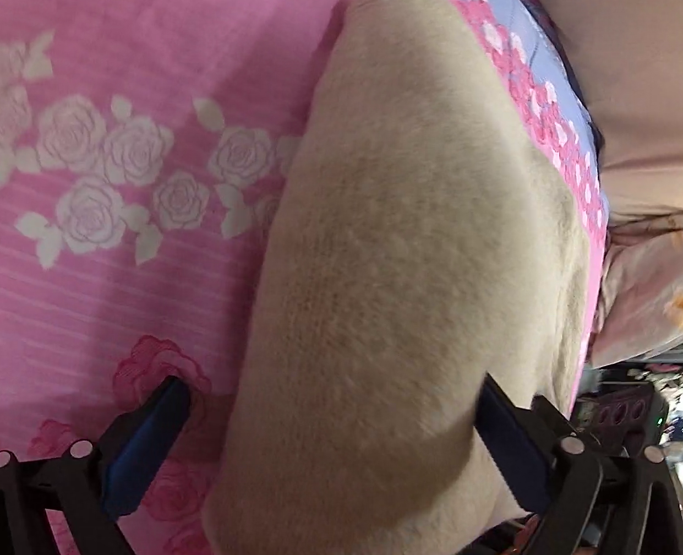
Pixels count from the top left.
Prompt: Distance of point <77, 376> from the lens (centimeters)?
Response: 7.6cm

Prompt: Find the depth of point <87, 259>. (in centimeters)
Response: 7.8cm

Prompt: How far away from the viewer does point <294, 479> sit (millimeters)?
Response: 78mm

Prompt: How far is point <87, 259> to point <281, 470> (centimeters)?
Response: 8.2cm

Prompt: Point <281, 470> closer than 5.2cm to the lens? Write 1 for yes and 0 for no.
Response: 0

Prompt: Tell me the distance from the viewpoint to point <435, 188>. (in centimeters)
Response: 9.4cm

